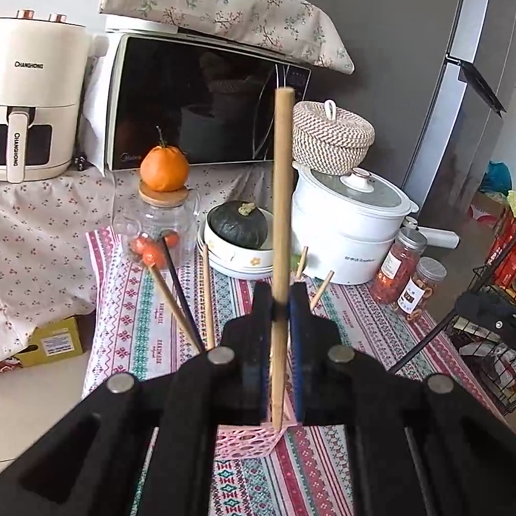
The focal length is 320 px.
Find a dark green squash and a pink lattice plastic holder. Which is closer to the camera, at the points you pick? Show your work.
Dark green squash: pixel (239, 222), depth ≈ 52.7 cm
Pink lattice plastic holder: pixel (236, 440), depth ≈ 24.1 cm
Depths: 24.1 < 52.7
Closer: pink lattice plastic holder
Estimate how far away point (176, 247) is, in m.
0.572
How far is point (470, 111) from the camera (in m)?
0.711
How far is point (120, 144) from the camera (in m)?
0.503
